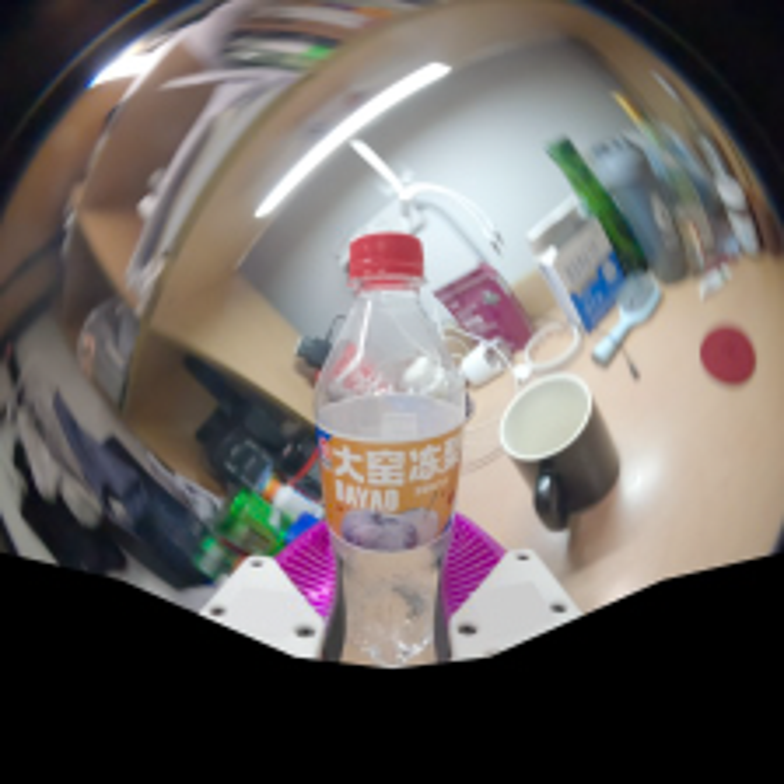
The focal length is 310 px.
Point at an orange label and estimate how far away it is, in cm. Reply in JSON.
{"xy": [393, 495], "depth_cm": 8.7}
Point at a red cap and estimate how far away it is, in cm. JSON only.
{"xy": [390, 253], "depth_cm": 8.9}
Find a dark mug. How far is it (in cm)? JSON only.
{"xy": [554, 432], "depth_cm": 27.3}
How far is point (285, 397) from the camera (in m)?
0.515
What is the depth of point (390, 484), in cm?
8.6
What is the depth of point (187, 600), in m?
0.407
